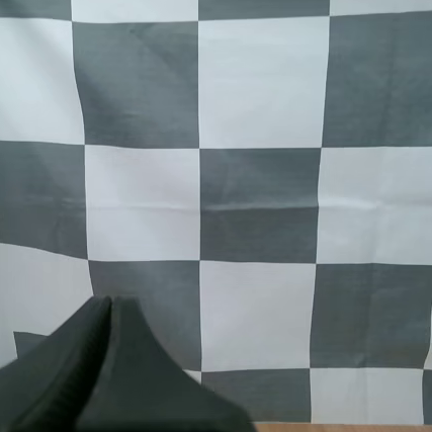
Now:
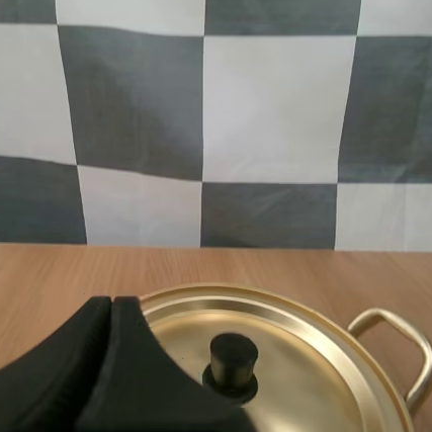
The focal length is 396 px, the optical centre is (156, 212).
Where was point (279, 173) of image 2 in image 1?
[263, 361]
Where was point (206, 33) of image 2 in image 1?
[202, 258]
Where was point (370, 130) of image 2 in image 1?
[333, 328]
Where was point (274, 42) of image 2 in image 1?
[253, 266]
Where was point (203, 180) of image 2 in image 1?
[202, 370]
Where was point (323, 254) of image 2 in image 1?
[301, 427]
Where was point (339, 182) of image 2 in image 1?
[311, 367]
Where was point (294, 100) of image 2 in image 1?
[271, 307]
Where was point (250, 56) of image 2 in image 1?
[235, 275]
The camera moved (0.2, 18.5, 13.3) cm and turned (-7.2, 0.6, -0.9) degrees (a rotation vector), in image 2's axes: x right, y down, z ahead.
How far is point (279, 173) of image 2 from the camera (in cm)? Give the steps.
In image 1: (263, 361)
Lens distortion: small
Without the rotation = (263, 361) rotated by (7.2, -0.6, 0.9) degrees = (253, 308)
Parallax in y = 308 - 173 = 135 px
Pixels from centre = 308 - 212 = 96 px
Depth = (focal length × move down - pixels from centre × move ahead) / parallax = (396 × 18.5 - 96 × 13.3) / 135 = (7326 - 1276.8) / 135 = 6049.2 / 135 = 44.8 cm
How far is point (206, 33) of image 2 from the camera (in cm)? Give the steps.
In image 1: (202, 258)
Lens distortion: small
Without the rotation = (202, 258) rotated by (7.2, -0.6, 0.9) degrees = (197, 209)
Parallax in y = 209 - 33 = 176 px
Pixels from centre = 209 - 212 = -3 px
Depth = (focal length × move down - pixels from centre × move ahead) / parallax = (396 × 18.5 - (-3) × 13.3) / 176 = (7326 - (-39.9)) / 176 = 7365.9 / 176 = 41.9 cm
